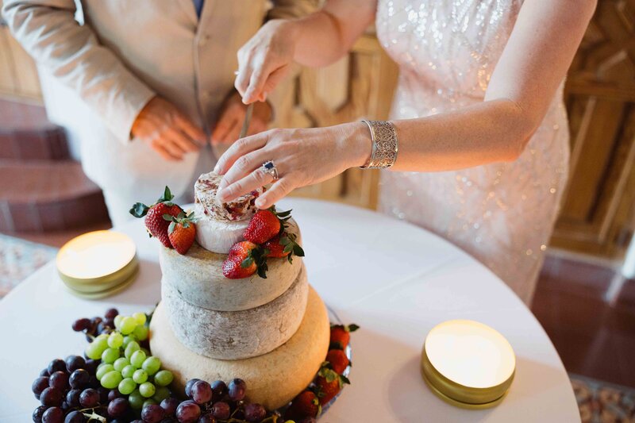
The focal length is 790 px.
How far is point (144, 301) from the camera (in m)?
1.130
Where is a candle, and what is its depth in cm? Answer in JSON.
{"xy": [467, 363], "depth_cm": 101.8}
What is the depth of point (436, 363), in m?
0.992
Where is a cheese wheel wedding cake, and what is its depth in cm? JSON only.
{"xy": [240, 301], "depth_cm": 91.7}
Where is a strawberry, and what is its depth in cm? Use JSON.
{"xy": [158, 216], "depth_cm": 92.4}
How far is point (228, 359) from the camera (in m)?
0.958
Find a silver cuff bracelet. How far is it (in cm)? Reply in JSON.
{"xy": [382, 144], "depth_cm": 96.1}
